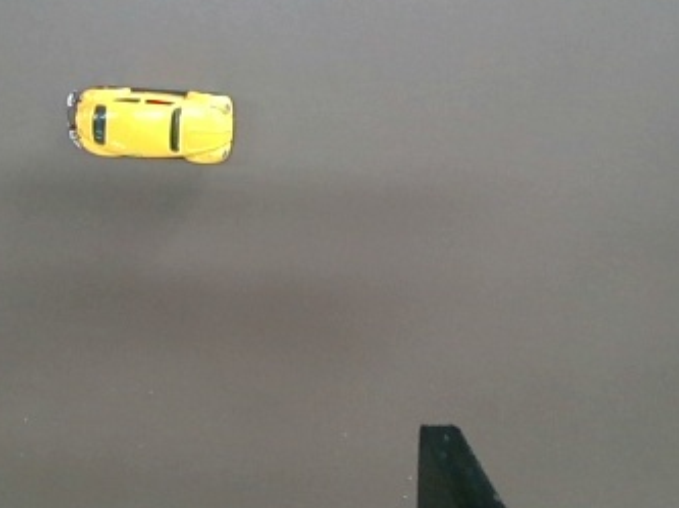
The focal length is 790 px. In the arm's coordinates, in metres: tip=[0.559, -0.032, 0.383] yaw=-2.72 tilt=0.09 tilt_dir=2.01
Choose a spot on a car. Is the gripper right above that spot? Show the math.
Car: at (149, 125)
Where the gripper would land: (222, 135)
Offset right in the picture ≈ -0.047 m
Offset up in the picture ≈ 0.010 m
Picture right, in the arm's axes = (cos(yaw), sin(yaw)) = (cos(-2.72), sin(-2.72)) = (-0.912, -0.409)
Picture up, in the arm's axes = (-sin(yaw), cos(yaw)) = (0.409, -0.912)
Move = offset right · picture right + offset up · picture up = -0.047 · (-0.912, -0.409) + 0.010 · (0.409, -0.912) = (0.047, 0.010) m
Goal = tip + move = (0.559, -0.032) + (0.047, 0.010) = (0.606, -0.022) m
Distance to move = √(0.047² + 0.010²) = 0.048 m
Lined up (within 0.02 m)? 0.048 ≥ 0.02, so no
